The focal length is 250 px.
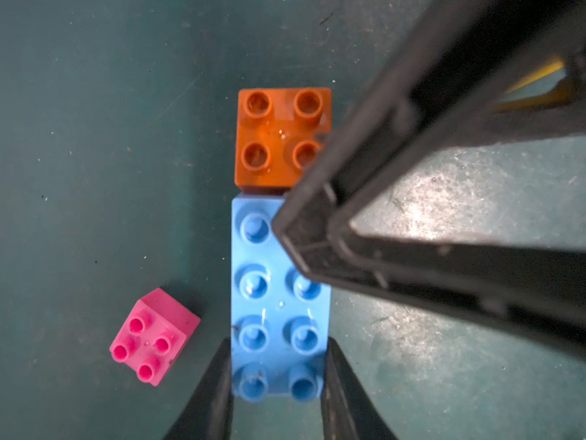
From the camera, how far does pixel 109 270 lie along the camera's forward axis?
5.39 inches

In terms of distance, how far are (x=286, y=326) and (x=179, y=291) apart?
0.269ft

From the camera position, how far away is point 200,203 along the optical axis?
0.134 meters

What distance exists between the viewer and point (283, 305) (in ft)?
0.275

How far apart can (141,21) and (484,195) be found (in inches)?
8.03

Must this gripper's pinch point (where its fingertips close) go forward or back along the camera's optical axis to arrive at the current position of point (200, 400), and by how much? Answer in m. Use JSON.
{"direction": "back", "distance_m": 0.032}

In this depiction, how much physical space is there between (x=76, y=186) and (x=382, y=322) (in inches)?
7.38

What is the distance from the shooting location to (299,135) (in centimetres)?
8.7

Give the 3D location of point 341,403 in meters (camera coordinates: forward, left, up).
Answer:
(0.070, -0.013, -0.047)

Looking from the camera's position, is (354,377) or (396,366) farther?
(396,366)

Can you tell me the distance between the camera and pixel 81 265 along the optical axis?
137 millimetres

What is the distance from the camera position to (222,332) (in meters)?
0.139

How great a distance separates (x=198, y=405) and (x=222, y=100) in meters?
0.126

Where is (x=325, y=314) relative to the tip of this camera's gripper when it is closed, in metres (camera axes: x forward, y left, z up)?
(-0.011, -0.017, 0.019)

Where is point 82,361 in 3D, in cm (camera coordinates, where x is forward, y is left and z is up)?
(14.1, 12.6, -7.9)

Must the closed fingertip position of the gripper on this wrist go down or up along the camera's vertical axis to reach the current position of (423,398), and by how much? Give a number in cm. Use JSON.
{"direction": "down", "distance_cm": 4.2}

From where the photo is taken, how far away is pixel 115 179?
13.4cm

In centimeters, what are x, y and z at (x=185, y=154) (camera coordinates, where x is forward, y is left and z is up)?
(13.3, 6.0, 3.4)

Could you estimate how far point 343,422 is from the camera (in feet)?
0.229

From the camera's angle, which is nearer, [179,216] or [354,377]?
[354,377]

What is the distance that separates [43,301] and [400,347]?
0.684ft

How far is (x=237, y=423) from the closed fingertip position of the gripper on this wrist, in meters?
0.081

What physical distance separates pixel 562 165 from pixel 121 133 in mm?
235

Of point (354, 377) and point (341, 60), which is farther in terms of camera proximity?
point (341, 60)

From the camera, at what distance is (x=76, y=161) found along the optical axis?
133 mm
